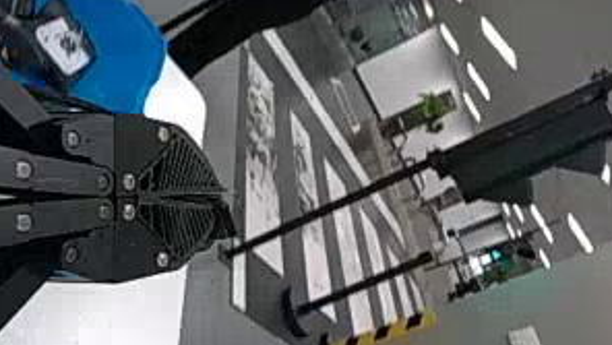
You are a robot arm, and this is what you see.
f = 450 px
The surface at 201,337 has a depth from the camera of 1.80 metres.
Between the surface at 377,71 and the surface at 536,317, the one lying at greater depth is the surface at 377,71.
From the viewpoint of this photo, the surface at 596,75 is 1.74 metres away.
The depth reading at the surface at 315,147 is 4.94 metres.
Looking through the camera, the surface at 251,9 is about 2.21 metres away.
